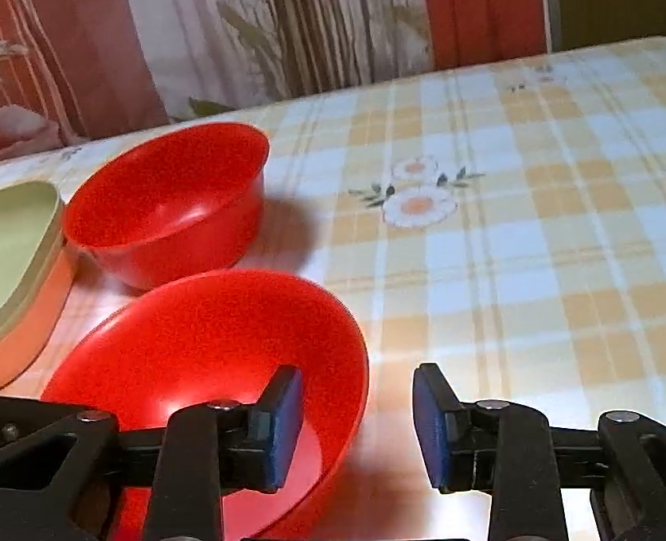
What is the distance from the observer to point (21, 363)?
27.6cm

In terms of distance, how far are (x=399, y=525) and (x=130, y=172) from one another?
0.258 metres

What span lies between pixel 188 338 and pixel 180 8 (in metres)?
0.418

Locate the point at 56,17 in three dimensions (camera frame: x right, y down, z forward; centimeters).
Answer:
(-29.6, -26.2, 53.9)

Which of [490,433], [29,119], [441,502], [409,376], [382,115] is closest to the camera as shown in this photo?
[490,433]

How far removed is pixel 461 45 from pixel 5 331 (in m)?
0.435

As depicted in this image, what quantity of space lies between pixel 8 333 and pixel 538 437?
0.262m

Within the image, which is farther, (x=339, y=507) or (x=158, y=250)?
(x=158, y=250)

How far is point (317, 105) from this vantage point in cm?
46.2

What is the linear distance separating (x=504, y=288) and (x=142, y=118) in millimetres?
493

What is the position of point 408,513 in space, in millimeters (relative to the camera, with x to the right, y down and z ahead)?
(24, 80, 183)

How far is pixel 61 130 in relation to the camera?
25.17 inches

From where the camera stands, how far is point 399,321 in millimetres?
253

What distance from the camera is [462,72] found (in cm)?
46.8

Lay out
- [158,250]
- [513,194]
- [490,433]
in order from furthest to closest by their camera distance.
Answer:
[513,194], [158,250], [490,433]

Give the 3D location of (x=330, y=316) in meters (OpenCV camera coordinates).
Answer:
(-0.001, 0.015, 0.195)

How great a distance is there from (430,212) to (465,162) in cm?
5.2

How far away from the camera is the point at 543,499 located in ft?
0.219

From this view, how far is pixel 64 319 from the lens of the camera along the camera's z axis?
1.009 ft

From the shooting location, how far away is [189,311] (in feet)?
0.743

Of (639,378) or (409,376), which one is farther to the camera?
(409,376)

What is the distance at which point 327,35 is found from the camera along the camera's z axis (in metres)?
0.525

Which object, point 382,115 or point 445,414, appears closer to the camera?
point 445,414
